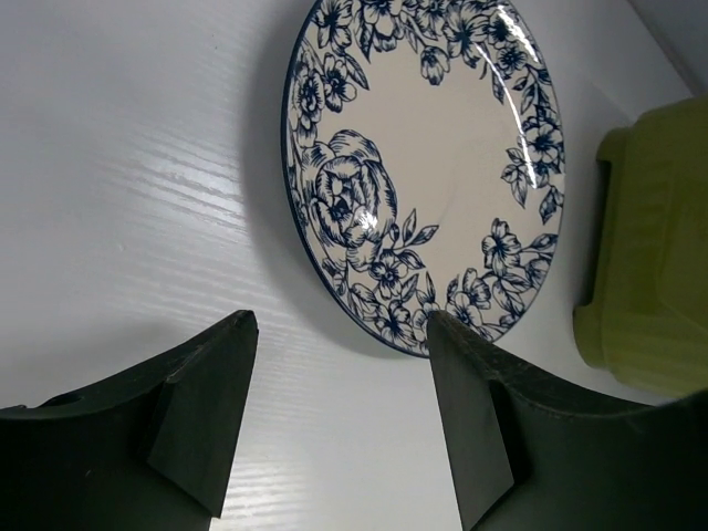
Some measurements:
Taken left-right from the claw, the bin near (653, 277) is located 22 cm right.
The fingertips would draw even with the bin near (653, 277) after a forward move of 11 cm.
